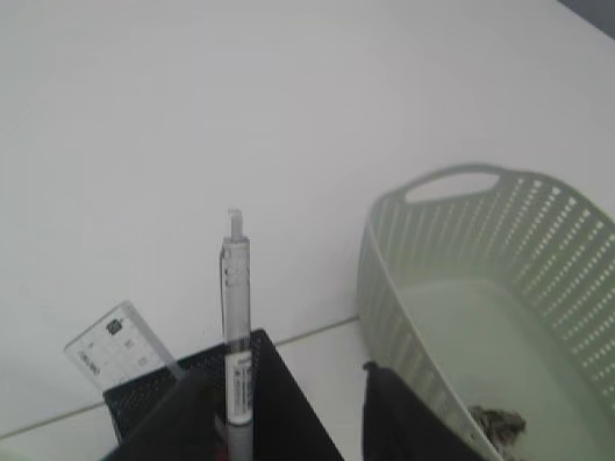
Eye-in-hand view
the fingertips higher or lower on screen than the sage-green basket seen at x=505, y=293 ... lower
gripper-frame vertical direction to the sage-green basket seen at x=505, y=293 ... down
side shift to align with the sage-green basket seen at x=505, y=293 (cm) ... 16 to the right
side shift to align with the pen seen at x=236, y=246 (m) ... 0.02 to the left
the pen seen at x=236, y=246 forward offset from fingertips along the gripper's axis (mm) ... 113
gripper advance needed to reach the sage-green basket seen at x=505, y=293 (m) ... 0.28
